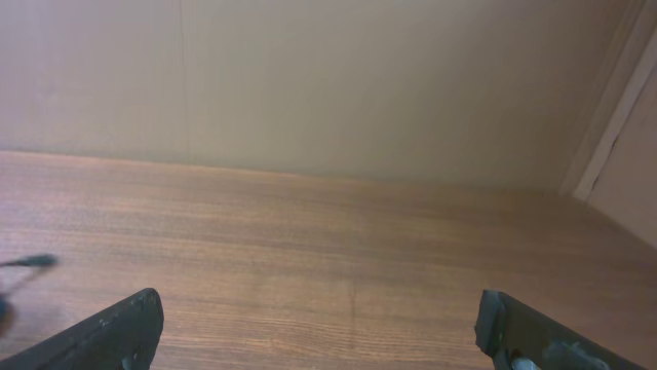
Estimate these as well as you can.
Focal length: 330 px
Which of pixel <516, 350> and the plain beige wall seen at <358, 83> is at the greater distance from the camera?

The plain beige wall seen at <358, 83> is more distant.

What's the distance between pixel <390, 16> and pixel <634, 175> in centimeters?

Around 48.7 centimetres, point to point.

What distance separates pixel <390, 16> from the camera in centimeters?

Roughly 53.7 centimetres.

